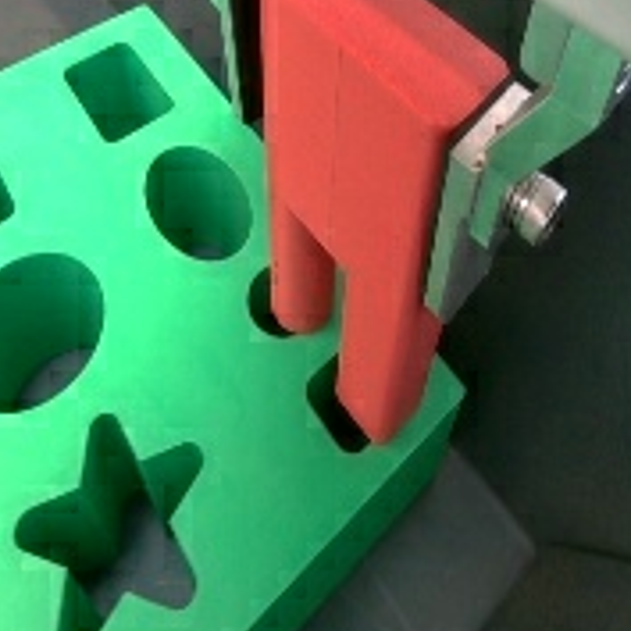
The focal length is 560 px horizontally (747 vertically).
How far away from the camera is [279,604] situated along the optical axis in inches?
6.55

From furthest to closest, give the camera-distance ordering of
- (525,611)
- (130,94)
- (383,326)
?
(130,94) → (525,611) → (383,326)

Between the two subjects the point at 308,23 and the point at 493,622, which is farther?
the point at 493,622

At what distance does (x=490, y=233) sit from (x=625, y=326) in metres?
0.086

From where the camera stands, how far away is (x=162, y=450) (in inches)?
7.09

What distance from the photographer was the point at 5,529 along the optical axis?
0.168m

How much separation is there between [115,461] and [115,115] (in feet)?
0.522

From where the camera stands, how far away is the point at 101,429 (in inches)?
7.38

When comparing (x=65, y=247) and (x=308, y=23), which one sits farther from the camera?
(x=65, y=247)

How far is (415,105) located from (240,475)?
0.106 meters

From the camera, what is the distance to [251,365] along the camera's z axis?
7.71 inches

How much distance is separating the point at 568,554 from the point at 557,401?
4.5 centimetres

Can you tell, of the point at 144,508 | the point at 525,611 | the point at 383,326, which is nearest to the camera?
the point at 383,326

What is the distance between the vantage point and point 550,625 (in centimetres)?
18.9

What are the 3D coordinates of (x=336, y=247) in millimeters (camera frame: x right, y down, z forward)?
(6, -14, 152)

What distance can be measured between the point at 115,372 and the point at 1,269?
0.061 m

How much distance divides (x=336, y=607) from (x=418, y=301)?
0.358ft

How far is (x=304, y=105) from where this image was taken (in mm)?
137

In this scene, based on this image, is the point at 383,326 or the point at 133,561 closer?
the point at 383,326

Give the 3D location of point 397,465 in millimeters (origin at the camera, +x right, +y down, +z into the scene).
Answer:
(26, 36, 180)

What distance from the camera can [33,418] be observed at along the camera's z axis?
0.602ft

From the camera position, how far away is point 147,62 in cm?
27.0

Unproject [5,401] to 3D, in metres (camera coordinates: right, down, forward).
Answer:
(-0.128, 0.026, 0.231)
